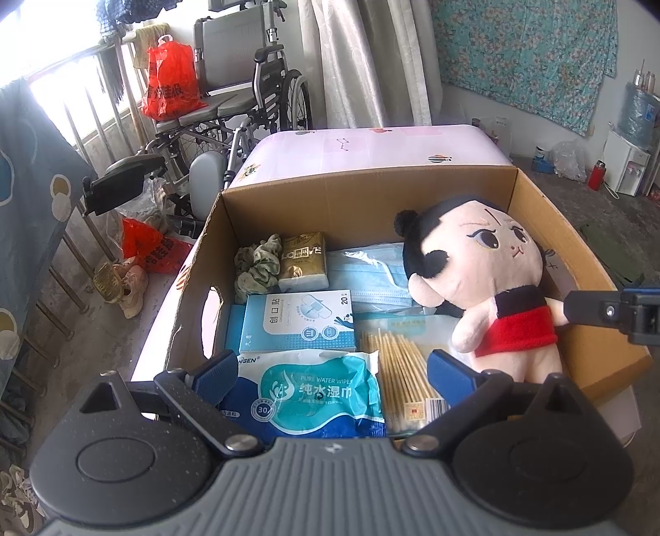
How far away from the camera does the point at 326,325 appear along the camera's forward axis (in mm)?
297

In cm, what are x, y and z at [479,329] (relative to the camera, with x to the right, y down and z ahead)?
(12.6, 4.2, 23.8)

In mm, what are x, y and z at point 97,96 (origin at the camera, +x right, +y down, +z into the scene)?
(-1317, -1034, 1119)

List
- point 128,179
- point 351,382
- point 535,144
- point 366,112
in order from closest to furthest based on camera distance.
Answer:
point 351,382 < point 128,179 < point 366,112 < point 535,144

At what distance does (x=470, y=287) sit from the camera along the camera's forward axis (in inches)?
10.08

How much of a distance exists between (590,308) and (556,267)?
109 mm

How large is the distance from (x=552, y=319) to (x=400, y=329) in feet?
0.518

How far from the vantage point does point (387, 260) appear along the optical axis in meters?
0.375

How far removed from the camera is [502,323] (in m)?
0.234

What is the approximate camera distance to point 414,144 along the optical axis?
78.4 cm

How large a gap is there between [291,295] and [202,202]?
2.789ft

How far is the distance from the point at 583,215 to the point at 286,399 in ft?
5.969

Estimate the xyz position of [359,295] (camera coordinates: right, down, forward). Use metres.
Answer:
(0.031, 0.018, 0.346)

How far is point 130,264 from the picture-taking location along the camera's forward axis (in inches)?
47.05

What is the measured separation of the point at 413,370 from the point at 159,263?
3.872 feet

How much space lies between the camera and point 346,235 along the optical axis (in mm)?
406

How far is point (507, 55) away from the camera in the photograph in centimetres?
128.3

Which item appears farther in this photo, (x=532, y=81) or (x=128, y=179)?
(x=532, y=81)

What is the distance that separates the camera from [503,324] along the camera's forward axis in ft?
0.766

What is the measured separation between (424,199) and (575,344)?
253 mm

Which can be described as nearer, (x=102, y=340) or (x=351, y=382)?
(x=351, y=382)

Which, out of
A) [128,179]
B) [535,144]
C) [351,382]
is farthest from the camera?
[535,144]

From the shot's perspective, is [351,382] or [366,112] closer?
[351,382]
